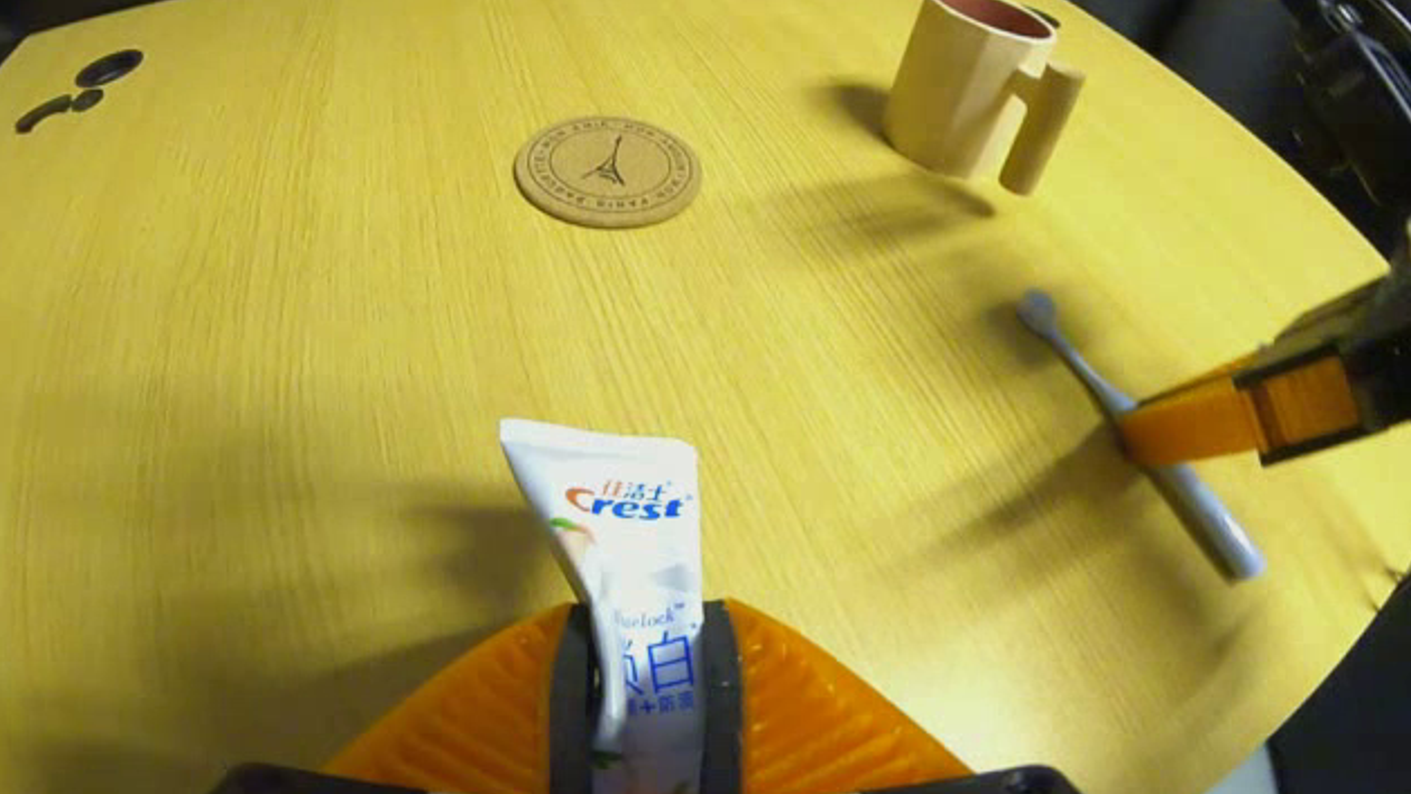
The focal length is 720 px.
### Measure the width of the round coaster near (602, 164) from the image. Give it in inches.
I'd put it at 3.5in.

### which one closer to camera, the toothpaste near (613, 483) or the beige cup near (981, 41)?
The nearer one is the toothpaste.

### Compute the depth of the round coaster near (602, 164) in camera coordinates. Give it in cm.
34.2cm, roughly.

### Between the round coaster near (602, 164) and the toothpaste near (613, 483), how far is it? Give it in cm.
I'd say 23.4cm.

